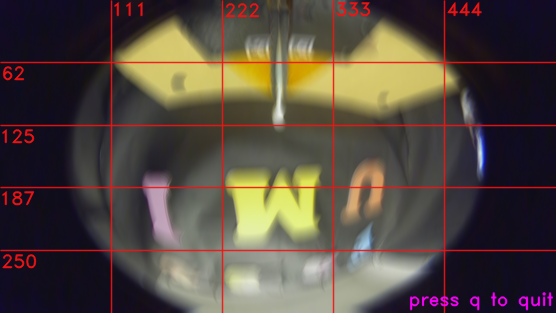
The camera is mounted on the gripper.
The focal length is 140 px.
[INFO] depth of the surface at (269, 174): 48.8 cm
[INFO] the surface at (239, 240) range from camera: 45.5 cm
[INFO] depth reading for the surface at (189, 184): 40.3 cm
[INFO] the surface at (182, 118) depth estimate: 43.3 cm
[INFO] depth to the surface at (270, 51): 6.7 cm
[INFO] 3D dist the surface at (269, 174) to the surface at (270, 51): 45.1 cm
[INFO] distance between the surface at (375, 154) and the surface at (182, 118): 91.0 cm
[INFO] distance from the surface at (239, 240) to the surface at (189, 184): 32.8 cm
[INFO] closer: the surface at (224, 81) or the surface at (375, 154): the surface at (224, 81)
